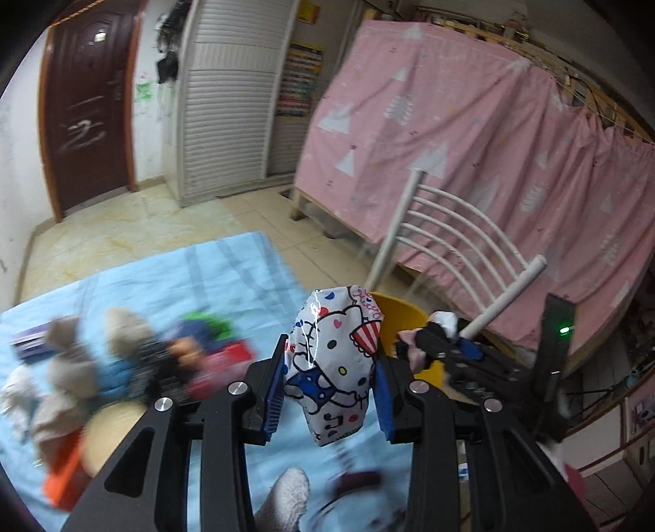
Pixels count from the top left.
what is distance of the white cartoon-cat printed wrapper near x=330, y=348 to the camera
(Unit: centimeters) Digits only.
9.1
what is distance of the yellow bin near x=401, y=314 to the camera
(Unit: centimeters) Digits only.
48.8
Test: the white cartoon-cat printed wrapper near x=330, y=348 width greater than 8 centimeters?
no
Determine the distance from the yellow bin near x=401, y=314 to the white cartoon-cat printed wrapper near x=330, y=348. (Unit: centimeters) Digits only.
42.6
